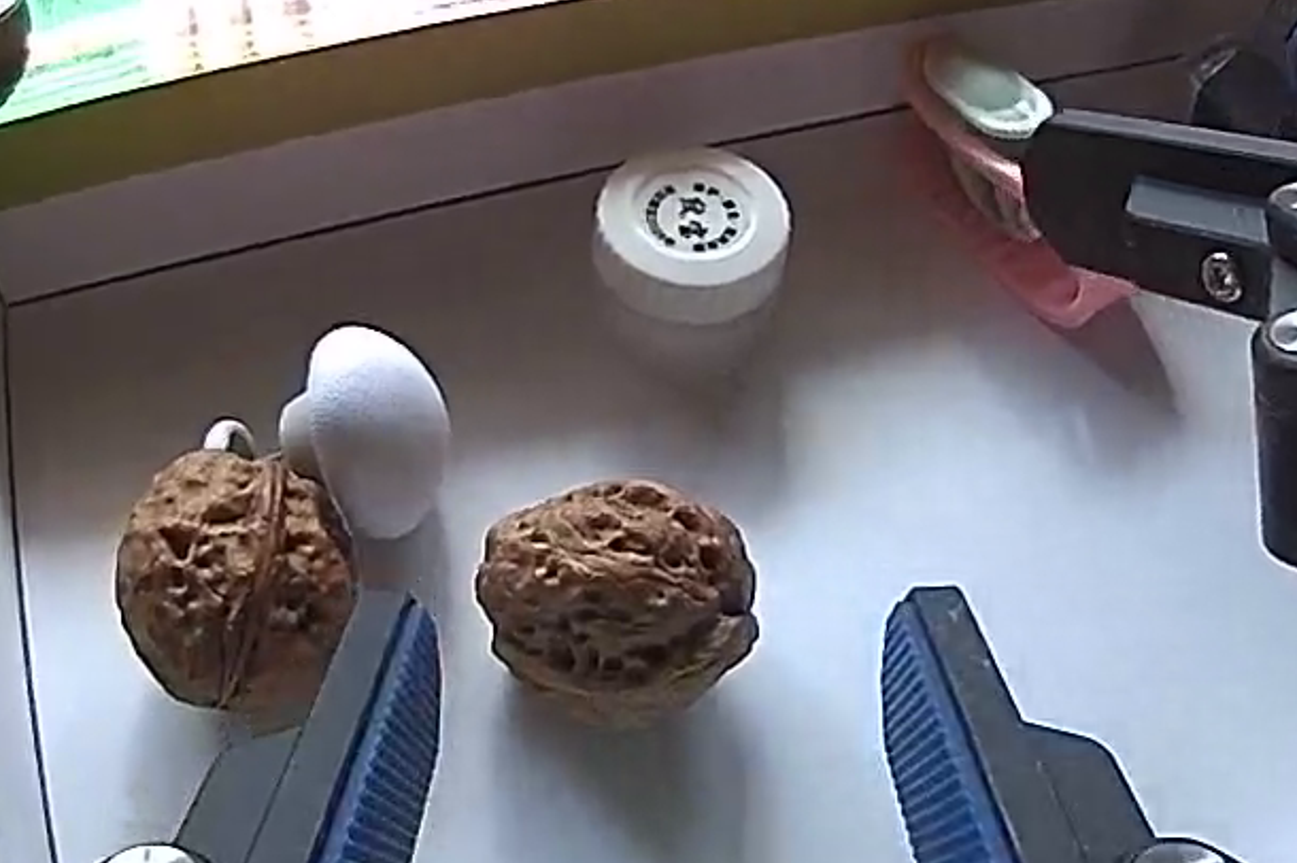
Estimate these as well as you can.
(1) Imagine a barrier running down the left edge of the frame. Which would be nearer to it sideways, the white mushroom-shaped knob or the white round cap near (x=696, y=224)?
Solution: the white mushroom-shaped knob
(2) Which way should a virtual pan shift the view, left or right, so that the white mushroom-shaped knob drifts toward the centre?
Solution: left
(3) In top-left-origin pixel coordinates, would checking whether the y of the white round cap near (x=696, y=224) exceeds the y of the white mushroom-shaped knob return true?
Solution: no
